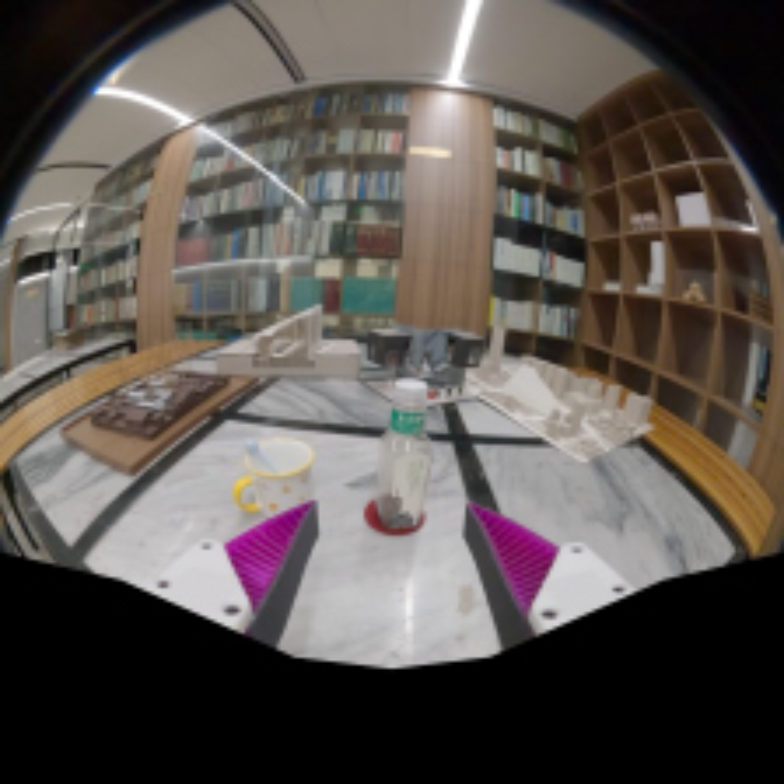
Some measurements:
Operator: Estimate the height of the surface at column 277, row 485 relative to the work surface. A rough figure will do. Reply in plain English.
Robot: Measured up from the work surface, the surface at column 277, row 485 is at 3 inches.
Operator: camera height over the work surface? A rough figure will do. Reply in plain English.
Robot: The lens's height over the work surface is 12 inches.
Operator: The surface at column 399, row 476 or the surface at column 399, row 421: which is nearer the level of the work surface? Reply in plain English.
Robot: The one that's lower is the surface at column 399, row 476.
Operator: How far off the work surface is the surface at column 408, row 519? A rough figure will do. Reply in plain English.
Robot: Relative to the work surface, the height of the surface at column 408, row 519 is 1 inch.
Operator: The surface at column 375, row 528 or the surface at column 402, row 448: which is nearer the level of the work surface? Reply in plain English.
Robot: The one that's lower is the surface at column 375, row 528.
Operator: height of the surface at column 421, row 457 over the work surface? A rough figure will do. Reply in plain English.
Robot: Relative to the work surface, the height of the surface at column 421, row 457 is 5 inches.
